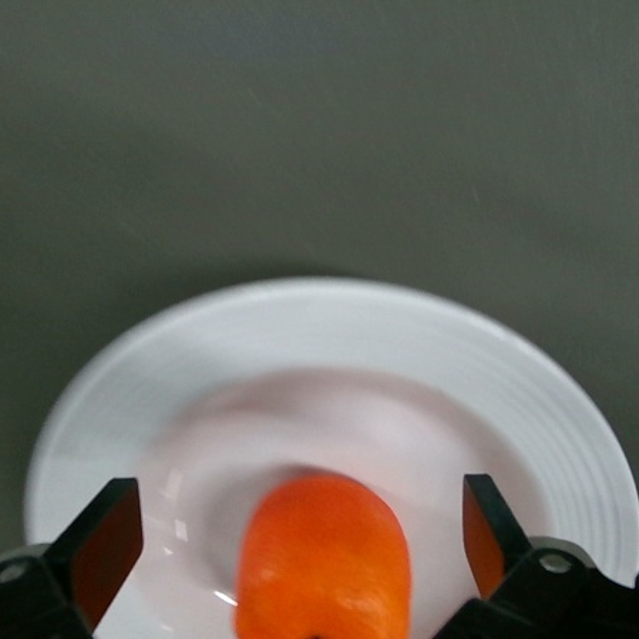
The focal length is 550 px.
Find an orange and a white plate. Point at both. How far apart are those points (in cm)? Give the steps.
Orange: at (322, 554), depth: about 16.6 cm
White plate: at (349, 340), depth: about 17.7 cm
Difference across the image: about 6.4 cm
Depth difference = 17.7 - 16.6 = 1.1 cm
Distance = sqrt(difference across the image^2 + depth difference^2) = sqrt(6.4^2 + 1.1^2) = 6.5 cm
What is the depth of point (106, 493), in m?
0.138
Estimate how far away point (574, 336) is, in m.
0.203
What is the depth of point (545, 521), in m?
0.200
